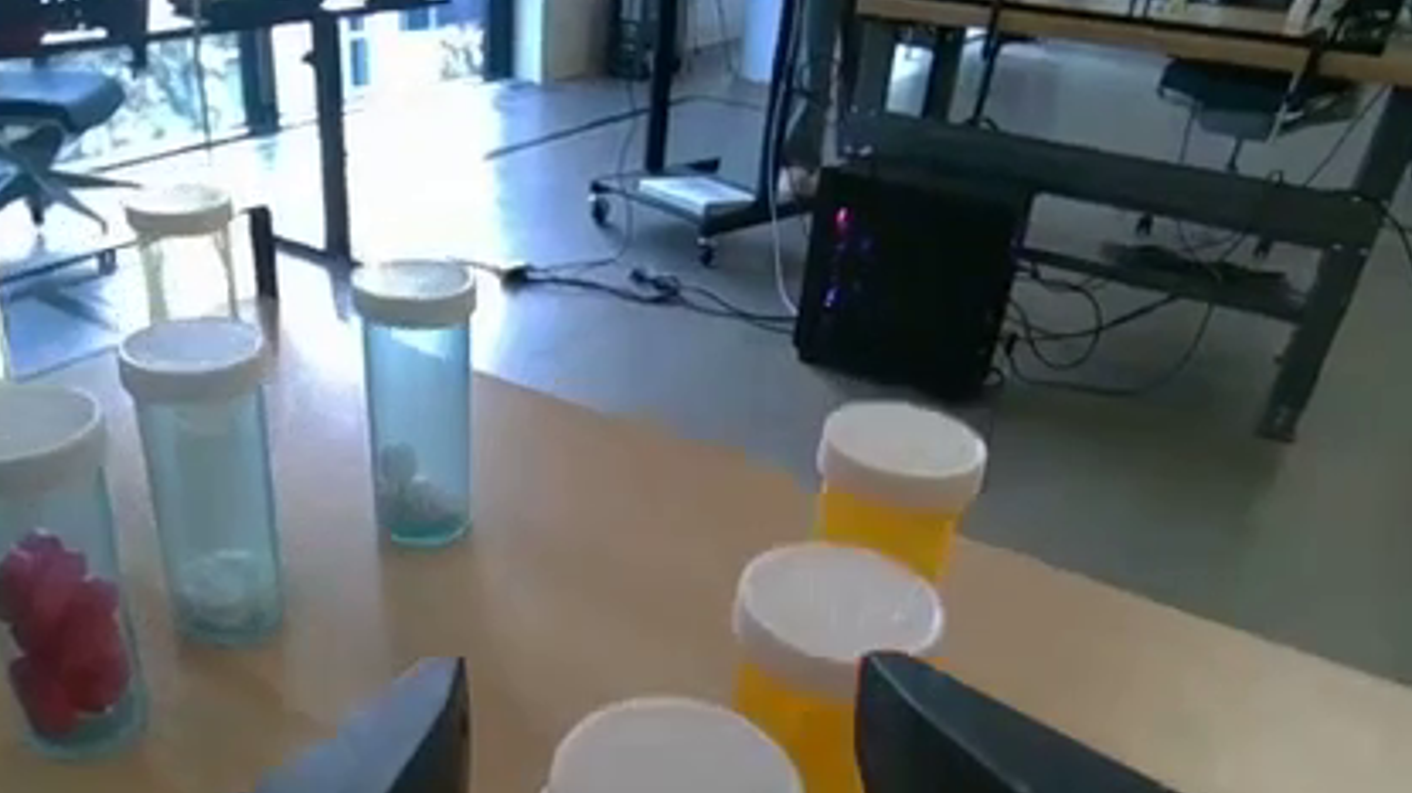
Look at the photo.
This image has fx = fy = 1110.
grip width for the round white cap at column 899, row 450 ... 1in
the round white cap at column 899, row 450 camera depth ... 7in
